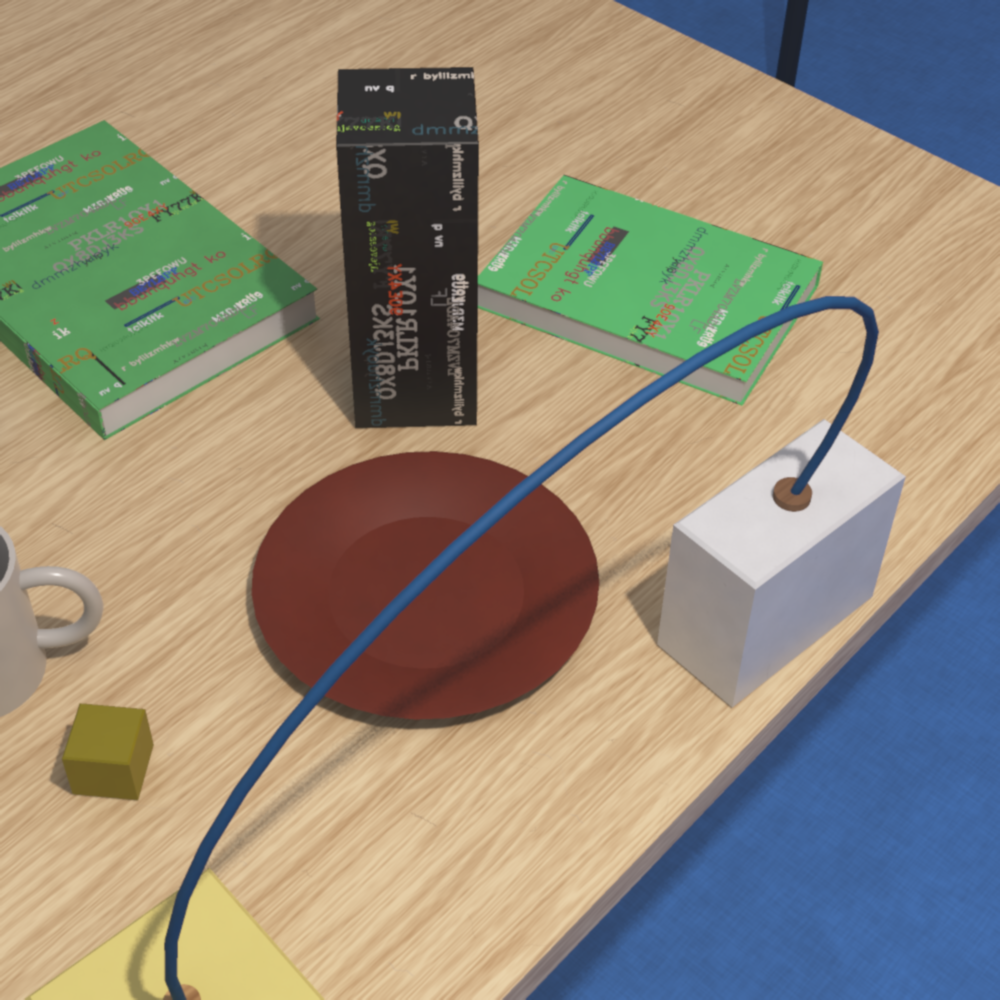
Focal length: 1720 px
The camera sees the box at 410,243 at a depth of 93 cm.
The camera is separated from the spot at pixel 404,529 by 98 cm.
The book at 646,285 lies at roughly 109 cm from the camera.
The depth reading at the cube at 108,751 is 84 cm.
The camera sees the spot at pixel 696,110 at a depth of 126 cm.
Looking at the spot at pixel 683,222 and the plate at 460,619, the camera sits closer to the plate at 460,619.
